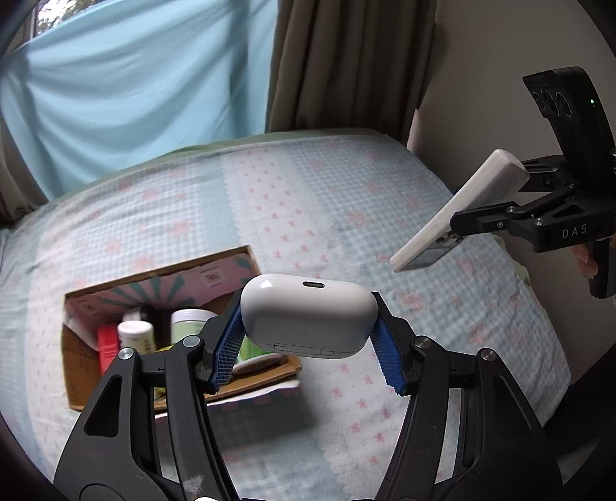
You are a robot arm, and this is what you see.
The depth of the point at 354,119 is 84.3 centimetres.
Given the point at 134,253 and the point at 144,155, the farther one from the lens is the point at 144,155.
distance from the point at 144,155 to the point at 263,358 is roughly 90.5 centimetres
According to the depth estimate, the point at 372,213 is 49.2 centimetres from the camera.
